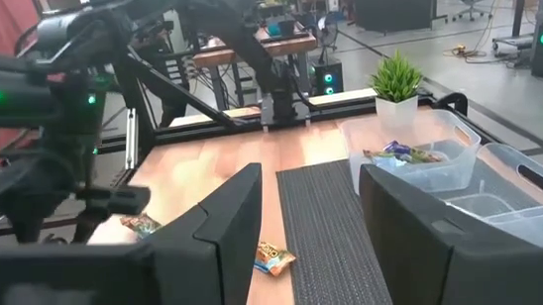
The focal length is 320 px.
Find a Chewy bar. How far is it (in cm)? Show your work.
Pixel: (274, 258)
Endpoints: (268, 273), (277, 249)
Size in pixels = √((277 - 268)² + (273 - 249)²) = 26 px
Real size ≈ 3.2 cm
Depth = focal length × real size / size in pixels = 320 × 3.2 / 26 = 39.4 cm
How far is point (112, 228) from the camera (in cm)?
53.4
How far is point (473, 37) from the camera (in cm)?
447.3
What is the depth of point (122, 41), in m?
0.357
